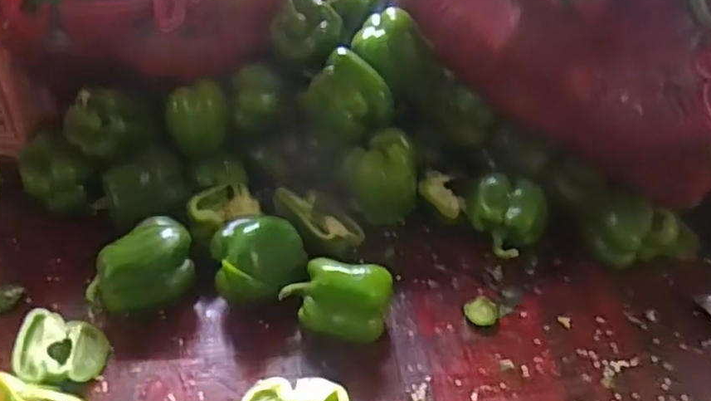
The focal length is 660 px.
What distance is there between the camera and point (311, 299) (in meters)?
0.590

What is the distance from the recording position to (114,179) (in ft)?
2.237

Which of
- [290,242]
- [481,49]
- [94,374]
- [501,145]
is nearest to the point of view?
[94,374]

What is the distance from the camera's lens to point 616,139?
2.095ft

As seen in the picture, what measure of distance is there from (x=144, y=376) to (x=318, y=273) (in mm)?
180

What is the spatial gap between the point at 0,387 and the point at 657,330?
0.602m

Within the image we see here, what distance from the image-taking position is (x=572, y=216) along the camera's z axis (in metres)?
0.757

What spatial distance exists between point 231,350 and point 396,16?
1.280 feet

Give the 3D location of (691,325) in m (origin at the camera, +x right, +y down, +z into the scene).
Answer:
(0.337, 0.126, 0.680)

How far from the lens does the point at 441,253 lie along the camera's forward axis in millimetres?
732

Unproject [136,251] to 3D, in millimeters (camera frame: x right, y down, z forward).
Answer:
(-202, 47, 601)

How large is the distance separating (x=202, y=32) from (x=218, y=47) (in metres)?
0.023

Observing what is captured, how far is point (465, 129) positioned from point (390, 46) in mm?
133

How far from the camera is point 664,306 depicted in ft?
2.272

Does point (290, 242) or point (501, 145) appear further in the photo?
point (501, 145)

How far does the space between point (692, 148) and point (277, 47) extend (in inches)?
16.59

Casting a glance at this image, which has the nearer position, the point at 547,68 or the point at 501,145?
the point at 547,68

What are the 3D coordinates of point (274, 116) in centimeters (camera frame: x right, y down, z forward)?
(-9.3, -9.5, 76.0)

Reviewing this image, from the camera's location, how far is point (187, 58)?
74.3 centimetres

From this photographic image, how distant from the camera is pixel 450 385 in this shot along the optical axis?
1.968ft

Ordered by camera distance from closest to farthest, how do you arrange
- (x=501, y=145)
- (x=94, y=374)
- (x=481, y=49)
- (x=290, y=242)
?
(x=94, y=374) → (x=290, y=242) → (x=481, y=49) → (x=501, y=145)

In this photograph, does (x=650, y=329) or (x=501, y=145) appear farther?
(x=501, y=145)

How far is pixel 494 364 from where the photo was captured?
2.040 ft
